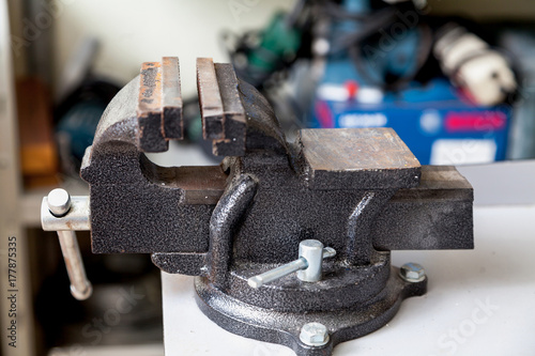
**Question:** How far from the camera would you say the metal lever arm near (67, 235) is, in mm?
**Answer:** approximately 731 millimetres

